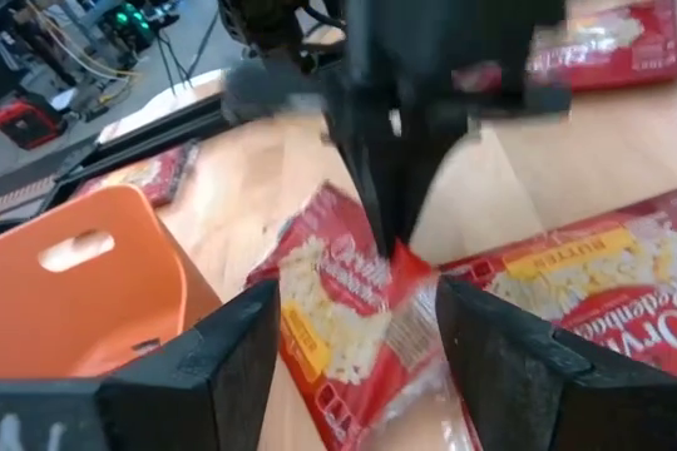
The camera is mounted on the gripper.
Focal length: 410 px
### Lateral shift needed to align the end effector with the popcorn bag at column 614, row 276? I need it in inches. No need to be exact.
5 inches to the right.

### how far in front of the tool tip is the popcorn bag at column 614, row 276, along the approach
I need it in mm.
Approximately 83 millimeters.

